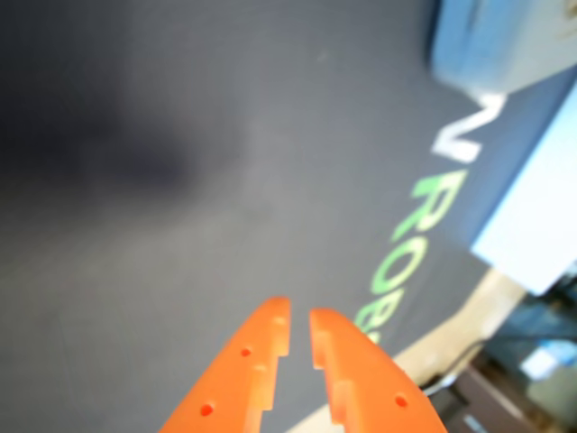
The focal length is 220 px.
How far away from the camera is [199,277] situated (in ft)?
0.492

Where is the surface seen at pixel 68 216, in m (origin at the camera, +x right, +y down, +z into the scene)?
(-0.097, 0.000, 0.100)

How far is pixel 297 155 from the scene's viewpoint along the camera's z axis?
0.451ft

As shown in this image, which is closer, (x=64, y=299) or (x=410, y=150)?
(x=64, y=299)

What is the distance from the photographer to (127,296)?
0.132 m

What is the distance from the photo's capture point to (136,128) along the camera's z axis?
0.321ft

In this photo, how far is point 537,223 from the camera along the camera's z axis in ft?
0.950

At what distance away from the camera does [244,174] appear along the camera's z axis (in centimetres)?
13.1

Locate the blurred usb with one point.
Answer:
(505, 41)

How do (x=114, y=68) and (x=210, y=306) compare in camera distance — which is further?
(x=210, y=306)

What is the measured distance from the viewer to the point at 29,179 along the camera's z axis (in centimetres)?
8.8

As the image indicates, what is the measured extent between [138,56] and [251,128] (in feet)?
0.180

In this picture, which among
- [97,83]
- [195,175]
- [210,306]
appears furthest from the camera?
[210,306]

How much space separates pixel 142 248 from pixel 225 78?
10.0 cm

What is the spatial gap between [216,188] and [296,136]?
56mm

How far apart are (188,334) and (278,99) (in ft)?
0.570

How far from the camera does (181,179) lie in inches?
4.55

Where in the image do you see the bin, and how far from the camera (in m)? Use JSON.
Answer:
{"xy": [536, 212], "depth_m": 0.287}

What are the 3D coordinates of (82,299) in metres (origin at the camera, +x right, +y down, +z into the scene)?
(-0.107, 0.044, 0.119)
